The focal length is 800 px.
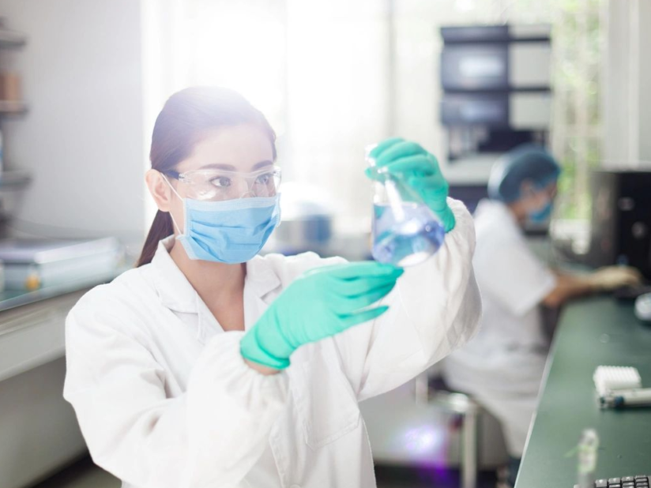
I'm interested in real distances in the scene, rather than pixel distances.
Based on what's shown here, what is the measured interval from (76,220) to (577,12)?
7.98ft

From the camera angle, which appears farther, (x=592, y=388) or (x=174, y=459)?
(x=592, y=388)

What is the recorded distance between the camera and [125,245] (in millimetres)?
3503

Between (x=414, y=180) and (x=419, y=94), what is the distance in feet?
8.98

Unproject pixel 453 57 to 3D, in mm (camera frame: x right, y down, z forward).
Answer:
(536, -785, 3369)

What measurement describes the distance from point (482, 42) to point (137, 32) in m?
1.42

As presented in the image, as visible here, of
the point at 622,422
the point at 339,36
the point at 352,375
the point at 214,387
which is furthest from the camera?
the point at 339,36

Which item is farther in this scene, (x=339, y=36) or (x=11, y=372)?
(x=339, y=36)

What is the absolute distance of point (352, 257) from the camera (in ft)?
12.1

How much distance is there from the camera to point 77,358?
1029 millimetres

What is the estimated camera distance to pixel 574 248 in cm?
373

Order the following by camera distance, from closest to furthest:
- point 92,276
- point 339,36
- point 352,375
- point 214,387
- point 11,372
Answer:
1. point 214,387
2. point 352,375
3. point 11,372
4. point 92,276
5. point 339,36

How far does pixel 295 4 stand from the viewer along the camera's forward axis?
145 inches

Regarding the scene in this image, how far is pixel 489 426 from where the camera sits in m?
3.20

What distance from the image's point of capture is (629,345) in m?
2.25

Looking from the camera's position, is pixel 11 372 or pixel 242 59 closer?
pixel 11 372

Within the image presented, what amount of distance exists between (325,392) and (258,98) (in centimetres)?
227

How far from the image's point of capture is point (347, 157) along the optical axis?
3748mm

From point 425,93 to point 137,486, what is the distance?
295 cm

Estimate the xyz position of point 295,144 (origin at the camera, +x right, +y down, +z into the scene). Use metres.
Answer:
(-0.14, -0.47, 3.76)

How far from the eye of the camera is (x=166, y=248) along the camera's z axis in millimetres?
1281

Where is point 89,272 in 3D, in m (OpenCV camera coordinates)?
(-0.90, 0.11, 3.05)

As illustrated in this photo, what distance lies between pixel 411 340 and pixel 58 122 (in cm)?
275
